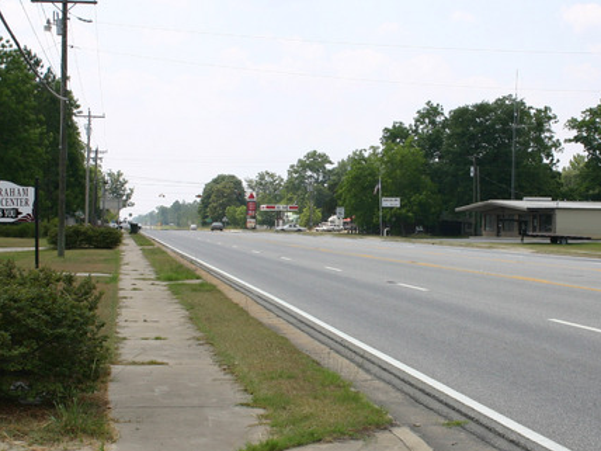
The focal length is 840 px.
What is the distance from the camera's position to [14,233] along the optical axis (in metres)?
64.9

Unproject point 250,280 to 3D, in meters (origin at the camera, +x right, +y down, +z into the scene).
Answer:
(-1.38, 1.54, 24.01)

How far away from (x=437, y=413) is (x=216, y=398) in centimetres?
200

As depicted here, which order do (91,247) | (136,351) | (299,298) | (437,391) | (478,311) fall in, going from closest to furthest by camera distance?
1. (437,391)
2. (136,351)
3. (478,311)
4. (299,298)
5. (91,247)

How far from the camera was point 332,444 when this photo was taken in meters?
6.16

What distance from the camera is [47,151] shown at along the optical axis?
3132 inches

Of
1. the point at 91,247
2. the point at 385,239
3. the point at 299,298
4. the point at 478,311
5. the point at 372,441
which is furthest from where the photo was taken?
the point at 385,239

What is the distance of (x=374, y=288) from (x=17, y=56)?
5688 cm

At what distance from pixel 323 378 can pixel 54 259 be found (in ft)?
82.8

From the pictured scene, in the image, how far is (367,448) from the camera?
19.9 ft

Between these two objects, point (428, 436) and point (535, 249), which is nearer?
point (428, 436)

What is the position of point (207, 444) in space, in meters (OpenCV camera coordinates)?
(-0.66, 1.58, 6.17)

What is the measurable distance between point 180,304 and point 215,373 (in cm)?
745

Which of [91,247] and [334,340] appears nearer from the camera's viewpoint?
[334,340]

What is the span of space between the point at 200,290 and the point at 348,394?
12052 millimetres

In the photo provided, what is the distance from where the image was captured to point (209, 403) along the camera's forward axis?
7533mm

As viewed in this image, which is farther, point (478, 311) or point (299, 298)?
point (299, 298)

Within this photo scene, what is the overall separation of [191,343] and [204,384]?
113 inches

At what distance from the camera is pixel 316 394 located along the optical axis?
7837 mm

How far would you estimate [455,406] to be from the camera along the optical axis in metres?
7.75

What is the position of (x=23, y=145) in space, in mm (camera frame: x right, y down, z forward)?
(-21839, -6343, 68791)

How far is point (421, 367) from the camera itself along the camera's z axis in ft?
32.3

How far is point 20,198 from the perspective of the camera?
17.5 metres
